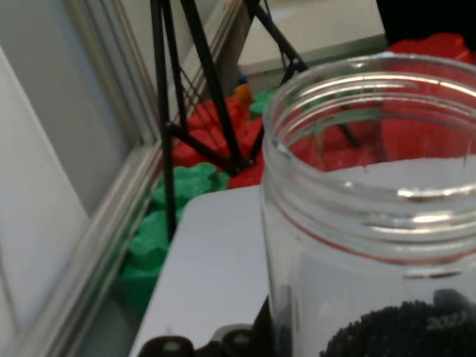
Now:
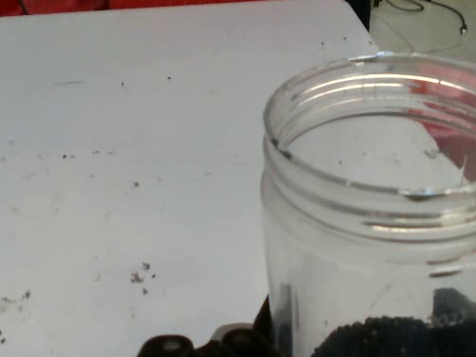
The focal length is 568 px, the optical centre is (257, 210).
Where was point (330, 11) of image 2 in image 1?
out of view
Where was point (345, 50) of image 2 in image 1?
out of view
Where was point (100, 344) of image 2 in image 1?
out of view
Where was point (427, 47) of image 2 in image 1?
out of view
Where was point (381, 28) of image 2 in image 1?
out of view
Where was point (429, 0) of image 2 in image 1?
out of view
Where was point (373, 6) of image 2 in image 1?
out of view
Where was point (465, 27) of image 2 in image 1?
out of view
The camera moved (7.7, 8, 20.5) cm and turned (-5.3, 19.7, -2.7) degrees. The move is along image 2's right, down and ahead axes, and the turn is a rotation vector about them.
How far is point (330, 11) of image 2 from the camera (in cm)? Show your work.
In image 1: out of view, so can't triangulate
Depth ≈ 64.2 cm
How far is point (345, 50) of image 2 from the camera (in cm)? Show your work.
In image 1: out of view, so can't triangulate
Depth ≈ 56.9 cm
